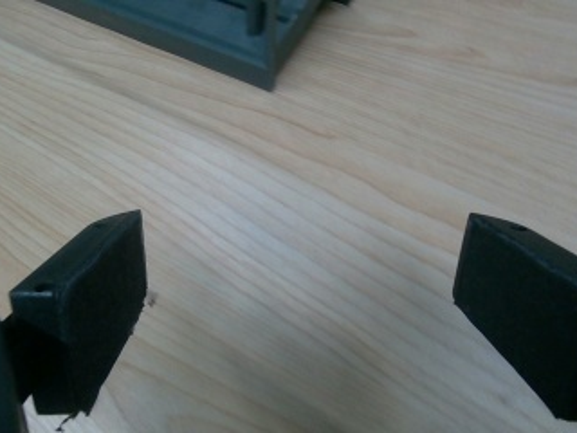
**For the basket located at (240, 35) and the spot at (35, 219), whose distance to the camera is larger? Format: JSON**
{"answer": "basket located at (240, 35)"}

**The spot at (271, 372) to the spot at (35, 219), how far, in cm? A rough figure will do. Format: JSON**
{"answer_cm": 12}

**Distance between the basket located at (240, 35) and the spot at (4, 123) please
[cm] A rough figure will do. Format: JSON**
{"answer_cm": 13}

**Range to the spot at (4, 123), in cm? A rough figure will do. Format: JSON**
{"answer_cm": 19}

